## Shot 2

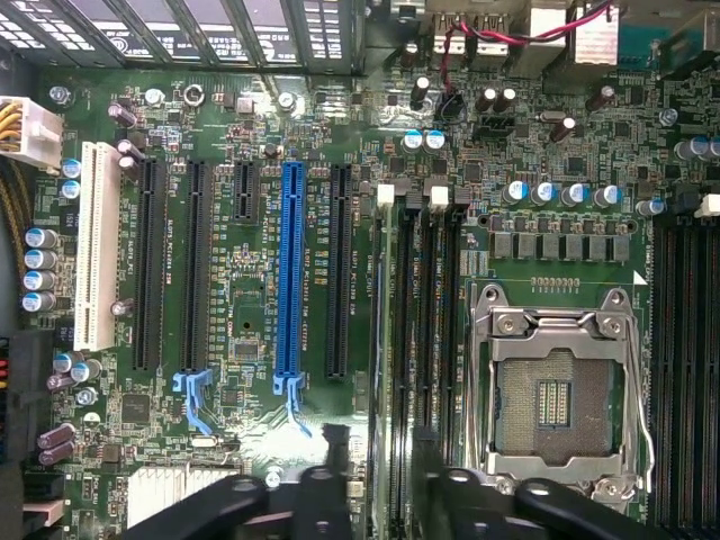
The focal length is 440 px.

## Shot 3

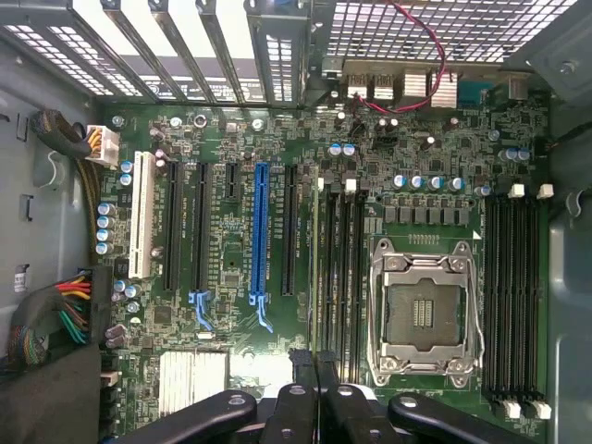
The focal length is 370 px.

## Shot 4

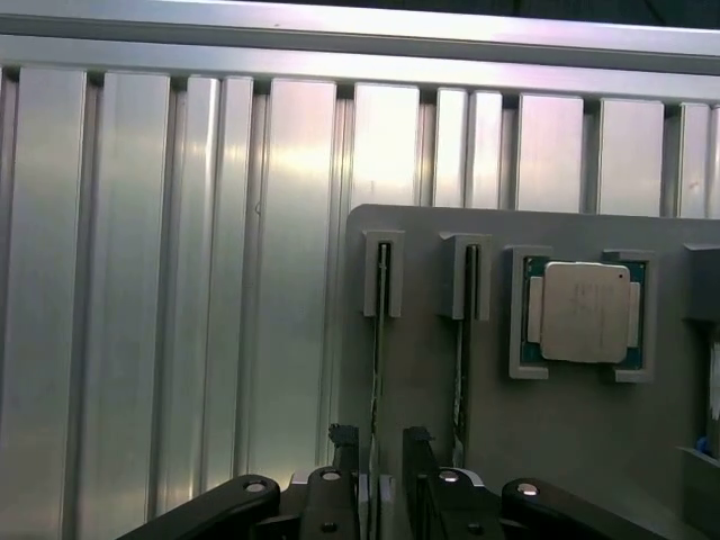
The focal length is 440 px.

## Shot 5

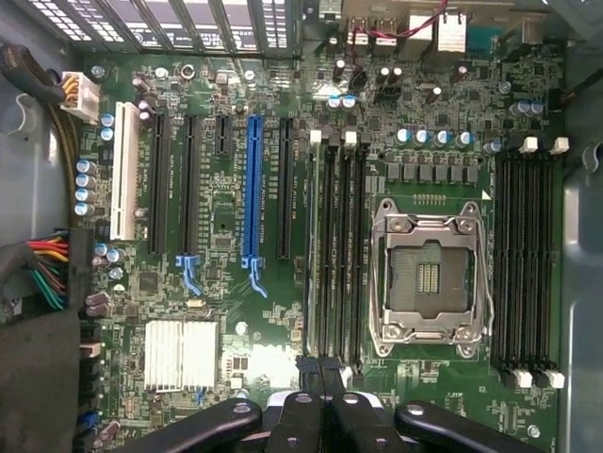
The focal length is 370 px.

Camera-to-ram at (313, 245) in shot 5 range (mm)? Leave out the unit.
242
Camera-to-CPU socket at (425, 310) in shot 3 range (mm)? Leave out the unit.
255
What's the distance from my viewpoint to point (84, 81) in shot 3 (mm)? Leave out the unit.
226
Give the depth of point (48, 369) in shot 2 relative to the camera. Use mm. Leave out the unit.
185
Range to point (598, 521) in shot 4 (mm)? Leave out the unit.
88
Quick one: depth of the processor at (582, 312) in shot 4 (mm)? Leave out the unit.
190
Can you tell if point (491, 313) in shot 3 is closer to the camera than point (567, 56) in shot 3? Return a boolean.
false
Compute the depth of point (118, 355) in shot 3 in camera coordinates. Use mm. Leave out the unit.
254
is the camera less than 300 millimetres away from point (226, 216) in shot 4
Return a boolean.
true
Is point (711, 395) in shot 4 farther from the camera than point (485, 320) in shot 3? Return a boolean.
false
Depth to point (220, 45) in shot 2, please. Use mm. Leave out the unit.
177
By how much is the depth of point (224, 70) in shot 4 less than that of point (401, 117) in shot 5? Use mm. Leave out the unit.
37
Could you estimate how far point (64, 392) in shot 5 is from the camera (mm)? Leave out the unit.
203
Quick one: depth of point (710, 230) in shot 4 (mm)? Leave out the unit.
208
